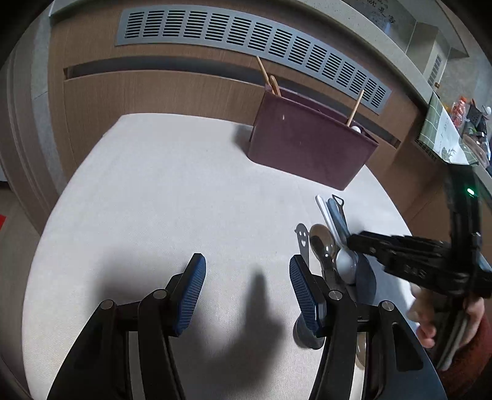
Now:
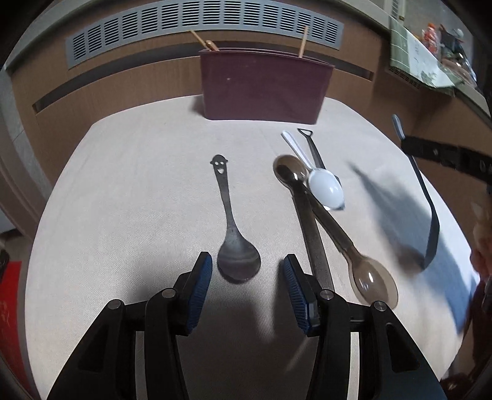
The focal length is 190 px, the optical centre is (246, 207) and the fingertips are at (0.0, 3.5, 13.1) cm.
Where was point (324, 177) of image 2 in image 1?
[350, 258]
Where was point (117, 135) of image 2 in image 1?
[153, 144]
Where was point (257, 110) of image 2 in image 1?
[299, 165]
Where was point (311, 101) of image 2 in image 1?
[348, 170]
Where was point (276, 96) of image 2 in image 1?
[319, 157]
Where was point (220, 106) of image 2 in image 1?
[267, 152]
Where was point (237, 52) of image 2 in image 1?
[298, 105]
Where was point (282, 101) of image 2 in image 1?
[324, 165]
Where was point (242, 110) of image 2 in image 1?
[286, 162]
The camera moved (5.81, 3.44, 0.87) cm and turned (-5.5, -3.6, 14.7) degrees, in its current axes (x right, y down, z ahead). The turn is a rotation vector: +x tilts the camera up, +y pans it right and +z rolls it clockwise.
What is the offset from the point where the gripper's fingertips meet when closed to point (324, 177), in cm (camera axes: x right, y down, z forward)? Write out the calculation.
Match in image 1: (350, 258)
Lens distortion: too large to triangulate
Estimated depth ≈ 16.8 cm
Right of the camera ≈ 7.4 cm
Down from the camera ≈ -2.9 cm
Offset = (right, down, depth) - fingertips = (7.4, -2.9, 16.8) - (0.0, 3.5, 13.1) = (7.4, -6.4, 3.7) cm
Between the fingers? no
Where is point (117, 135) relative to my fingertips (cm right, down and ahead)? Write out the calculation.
Match in image 1: (153, 144)
Lens distortion: too large to triangulate
Estimated depth ≈ 22.6 cm
Right of the camera ≈ -19.9 cm
Down from the camera ≈ -11.1 cm
Offset = (right, down, depth) - fingertips = (-19.9, -11.1, 22.6) - (0.0, 3.5, 13.1) = (-19.9, -14.6, 9.5) cm
Between the fingers? no
